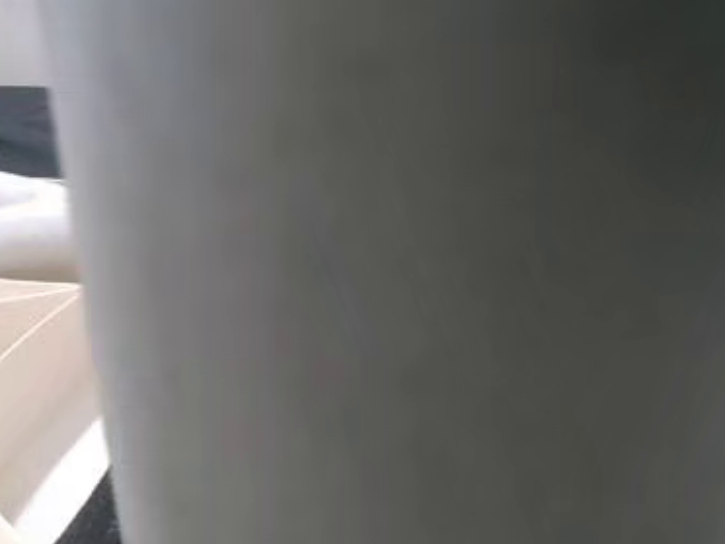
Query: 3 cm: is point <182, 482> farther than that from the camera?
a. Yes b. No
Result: a.
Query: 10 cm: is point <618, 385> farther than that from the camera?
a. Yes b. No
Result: b.
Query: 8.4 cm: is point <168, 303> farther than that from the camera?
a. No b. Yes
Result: a.
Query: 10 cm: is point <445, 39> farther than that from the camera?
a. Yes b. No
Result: b.
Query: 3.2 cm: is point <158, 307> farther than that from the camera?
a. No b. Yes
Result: b.
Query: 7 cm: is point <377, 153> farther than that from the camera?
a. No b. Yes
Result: a.
